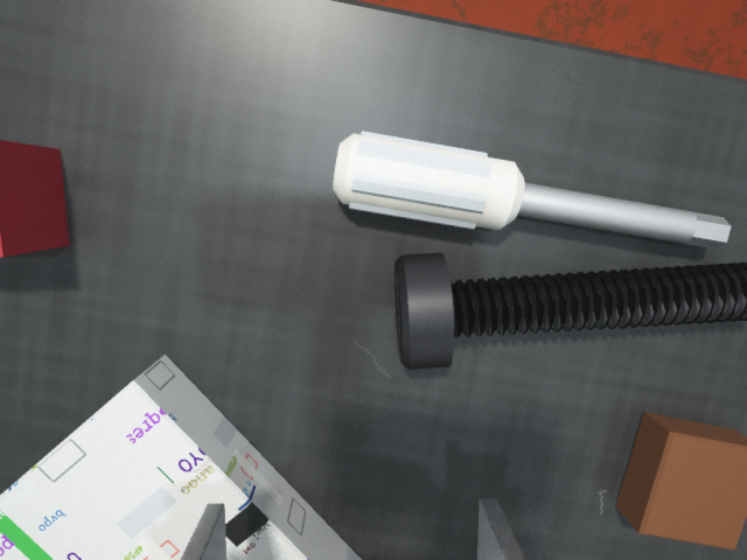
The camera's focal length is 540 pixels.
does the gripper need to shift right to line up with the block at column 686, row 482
Yep.
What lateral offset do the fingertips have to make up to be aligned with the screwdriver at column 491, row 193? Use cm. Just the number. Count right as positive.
+3.5
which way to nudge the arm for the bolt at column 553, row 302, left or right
right
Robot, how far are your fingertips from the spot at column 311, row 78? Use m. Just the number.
0.119
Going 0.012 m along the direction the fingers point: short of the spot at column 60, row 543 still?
Yep.
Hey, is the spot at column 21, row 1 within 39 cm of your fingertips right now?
Yep.
